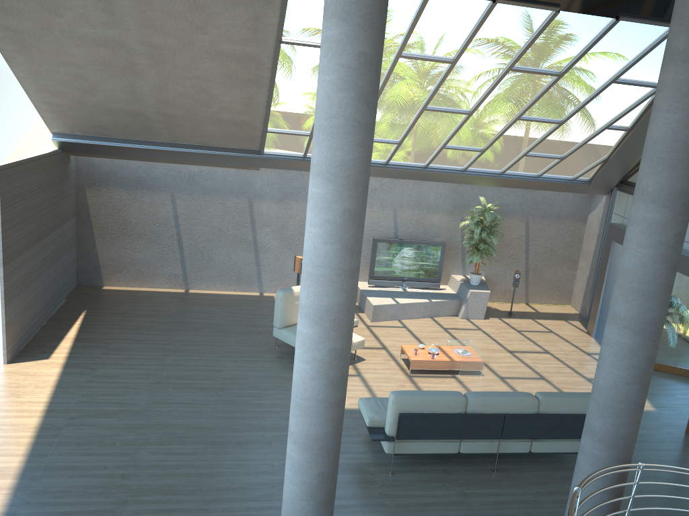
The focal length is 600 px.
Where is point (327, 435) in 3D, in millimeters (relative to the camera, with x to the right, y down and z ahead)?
(-116, 1202, 4047)

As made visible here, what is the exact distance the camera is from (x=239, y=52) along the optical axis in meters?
7.72

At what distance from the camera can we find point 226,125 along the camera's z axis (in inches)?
383

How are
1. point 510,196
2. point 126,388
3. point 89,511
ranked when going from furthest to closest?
point 510,196, point 126,388, point 89,511

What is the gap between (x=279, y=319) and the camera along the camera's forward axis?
9526 mm

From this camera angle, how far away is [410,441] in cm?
670

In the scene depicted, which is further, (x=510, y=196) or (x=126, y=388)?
(x=510, y=196)

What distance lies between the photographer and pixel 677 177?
13.1ft

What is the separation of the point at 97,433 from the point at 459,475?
13.7 ft

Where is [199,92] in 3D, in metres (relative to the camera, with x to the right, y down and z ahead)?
(-2.11, -2.42, 8.69)

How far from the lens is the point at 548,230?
13.3 metres

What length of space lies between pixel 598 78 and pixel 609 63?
1.24ft

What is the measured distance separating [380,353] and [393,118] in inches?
152

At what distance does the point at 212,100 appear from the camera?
29.3 ft

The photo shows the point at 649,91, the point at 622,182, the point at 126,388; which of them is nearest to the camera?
the point at 126,388

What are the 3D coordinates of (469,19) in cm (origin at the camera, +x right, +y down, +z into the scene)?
(146, -279, 695)

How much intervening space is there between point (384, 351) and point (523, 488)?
150 inches

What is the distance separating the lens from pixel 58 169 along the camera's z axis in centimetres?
1026

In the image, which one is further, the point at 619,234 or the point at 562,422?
the point at 619,234

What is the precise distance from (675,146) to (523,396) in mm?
3693

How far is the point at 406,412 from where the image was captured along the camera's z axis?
21.5 feet

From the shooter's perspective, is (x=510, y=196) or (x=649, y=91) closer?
(x=649, y=91)

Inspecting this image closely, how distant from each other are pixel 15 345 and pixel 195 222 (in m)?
4.27
